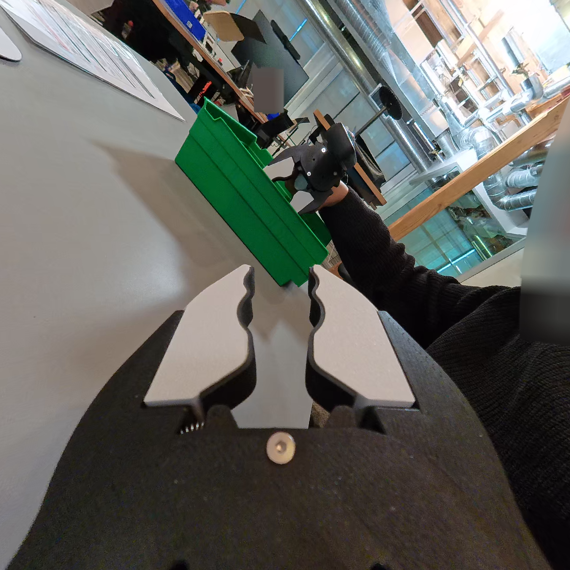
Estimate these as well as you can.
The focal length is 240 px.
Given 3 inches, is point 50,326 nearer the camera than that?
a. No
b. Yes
a. No
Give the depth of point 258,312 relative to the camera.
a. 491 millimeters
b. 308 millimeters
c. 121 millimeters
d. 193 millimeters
b. 308 millimeters
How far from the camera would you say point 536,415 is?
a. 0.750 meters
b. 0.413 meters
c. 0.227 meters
c. 0.227 meters
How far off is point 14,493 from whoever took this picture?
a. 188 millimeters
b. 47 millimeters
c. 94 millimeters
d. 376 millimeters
c. 94 millimeters
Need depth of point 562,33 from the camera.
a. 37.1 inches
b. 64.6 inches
b. 64.6 inches
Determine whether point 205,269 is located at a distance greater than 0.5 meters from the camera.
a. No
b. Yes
a. No
